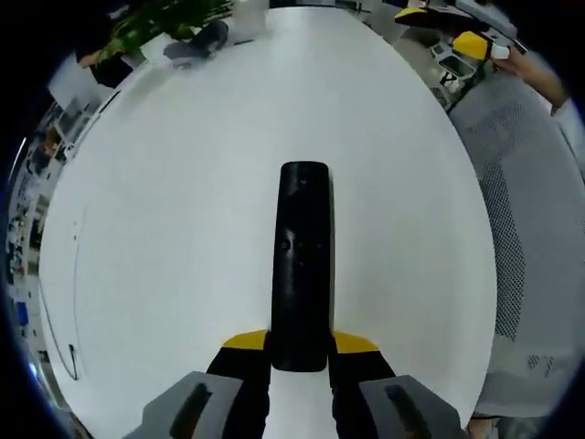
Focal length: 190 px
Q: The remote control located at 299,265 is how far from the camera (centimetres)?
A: Depth: 11.4 centimetres.
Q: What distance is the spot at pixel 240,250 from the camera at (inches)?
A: About 5.6 inches.
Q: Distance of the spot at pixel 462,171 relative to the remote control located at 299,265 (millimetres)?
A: That's roughly 219 millimetres.
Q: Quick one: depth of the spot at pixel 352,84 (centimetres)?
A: It's 19.8 centimetres away.
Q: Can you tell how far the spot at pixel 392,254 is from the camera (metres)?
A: 0.141 metres, roughly.
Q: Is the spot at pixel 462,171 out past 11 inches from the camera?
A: No
